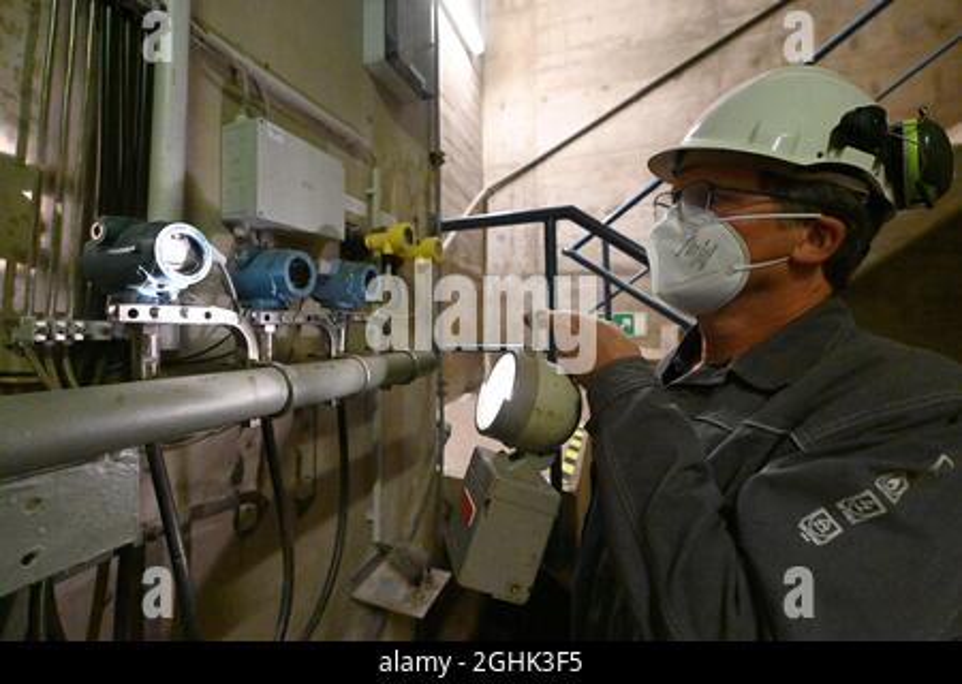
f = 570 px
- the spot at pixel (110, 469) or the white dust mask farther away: white dust mask
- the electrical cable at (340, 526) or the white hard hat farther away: electrical cable
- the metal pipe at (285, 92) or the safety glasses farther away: metal pipe
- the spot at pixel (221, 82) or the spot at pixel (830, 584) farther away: spot at pixel (221, 82)
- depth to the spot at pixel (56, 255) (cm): 54.8
